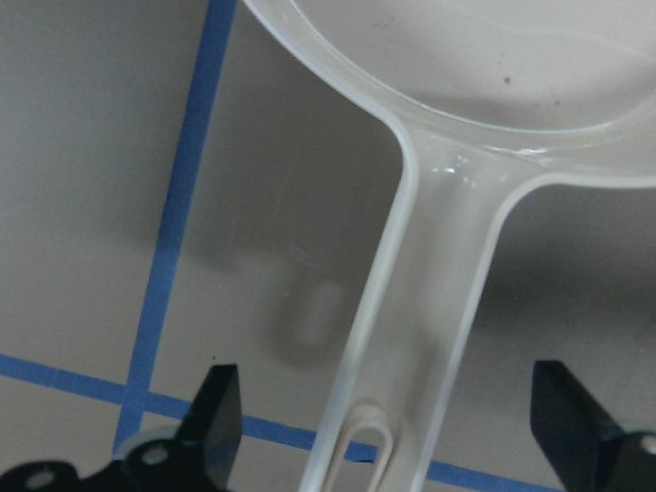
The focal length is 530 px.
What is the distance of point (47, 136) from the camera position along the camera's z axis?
0.685 ft

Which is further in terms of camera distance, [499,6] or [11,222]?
[11,222]

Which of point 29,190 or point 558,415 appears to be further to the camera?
point 29,190

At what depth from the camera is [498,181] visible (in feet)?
0.66

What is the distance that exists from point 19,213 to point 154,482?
16.4 cm

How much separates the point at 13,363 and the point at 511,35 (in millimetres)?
242

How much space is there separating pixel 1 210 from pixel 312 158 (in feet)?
0.41

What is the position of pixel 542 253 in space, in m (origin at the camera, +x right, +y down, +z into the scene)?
(0.089, 0.003, 0.218)

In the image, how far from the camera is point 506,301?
0.732 ft

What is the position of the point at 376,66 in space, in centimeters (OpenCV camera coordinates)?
(1.8, -6.7, 19.7)

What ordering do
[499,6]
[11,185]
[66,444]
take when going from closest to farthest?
[499,6]
[11,185]
[66,444]

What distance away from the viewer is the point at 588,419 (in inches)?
4.48

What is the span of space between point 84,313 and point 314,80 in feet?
0.44

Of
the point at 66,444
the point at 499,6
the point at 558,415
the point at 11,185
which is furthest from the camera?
the point at 66,444

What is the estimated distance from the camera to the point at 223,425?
0.14m

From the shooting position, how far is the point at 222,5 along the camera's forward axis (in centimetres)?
19.7

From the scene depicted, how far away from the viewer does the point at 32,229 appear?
0.713 ft

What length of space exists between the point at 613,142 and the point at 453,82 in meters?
0.07

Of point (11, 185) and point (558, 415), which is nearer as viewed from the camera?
point (558, 415)

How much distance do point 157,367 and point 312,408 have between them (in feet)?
0.23

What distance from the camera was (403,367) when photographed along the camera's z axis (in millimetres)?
204

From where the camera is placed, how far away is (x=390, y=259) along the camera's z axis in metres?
0.20

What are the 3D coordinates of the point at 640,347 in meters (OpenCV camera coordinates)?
(0.137, 0.045, 0.228)
